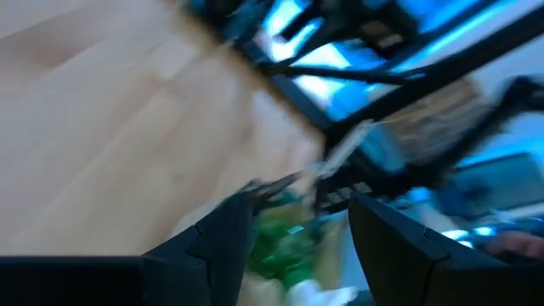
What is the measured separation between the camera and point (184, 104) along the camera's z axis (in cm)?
41.9

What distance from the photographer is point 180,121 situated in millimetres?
403

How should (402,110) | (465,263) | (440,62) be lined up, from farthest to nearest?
(402,110)
(440,62)
(465,263)

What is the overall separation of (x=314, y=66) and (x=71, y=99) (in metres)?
0.409

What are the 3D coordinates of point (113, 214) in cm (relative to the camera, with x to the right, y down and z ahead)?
(-17.4, 6.3, 29.4)

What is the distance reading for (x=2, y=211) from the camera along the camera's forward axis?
238 mm

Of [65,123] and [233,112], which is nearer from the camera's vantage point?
[65,123]

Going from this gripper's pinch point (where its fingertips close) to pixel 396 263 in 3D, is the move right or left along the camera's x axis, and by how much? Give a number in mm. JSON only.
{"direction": "right", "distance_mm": 22}

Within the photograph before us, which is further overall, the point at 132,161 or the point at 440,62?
the point at 440,62

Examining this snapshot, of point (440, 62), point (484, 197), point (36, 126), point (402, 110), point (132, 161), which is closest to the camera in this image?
point (36, 126)

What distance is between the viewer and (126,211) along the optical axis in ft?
0.998

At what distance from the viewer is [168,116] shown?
1.287 ft

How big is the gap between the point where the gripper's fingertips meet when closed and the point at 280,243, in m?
0.190

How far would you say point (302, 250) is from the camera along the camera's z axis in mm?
287

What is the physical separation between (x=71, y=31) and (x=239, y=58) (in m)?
0.288

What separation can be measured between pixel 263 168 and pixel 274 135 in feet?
0.289

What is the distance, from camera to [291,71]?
0.566m

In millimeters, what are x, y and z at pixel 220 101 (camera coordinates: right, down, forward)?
(-93, -94, 475)

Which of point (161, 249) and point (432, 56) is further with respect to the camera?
point (432, 56)

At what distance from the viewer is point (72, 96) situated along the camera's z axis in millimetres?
314

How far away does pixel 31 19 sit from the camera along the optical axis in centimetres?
31.8

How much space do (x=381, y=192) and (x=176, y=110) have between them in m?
0.570

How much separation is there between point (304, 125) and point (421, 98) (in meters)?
0.241

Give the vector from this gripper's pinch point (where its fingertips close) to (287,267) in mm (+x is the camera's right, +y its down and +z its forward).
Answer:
(3, 90, 158)

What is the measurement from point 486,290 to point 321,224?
0.298 m

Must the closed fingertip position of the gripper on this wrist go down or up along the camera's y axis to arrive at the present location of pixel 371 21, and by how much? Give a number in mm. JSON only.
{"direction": "up", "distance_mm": 133}

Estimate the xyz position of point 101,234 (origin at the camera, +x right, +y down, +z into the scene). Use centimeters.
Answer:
(-17.8, 8.0, 28.0)
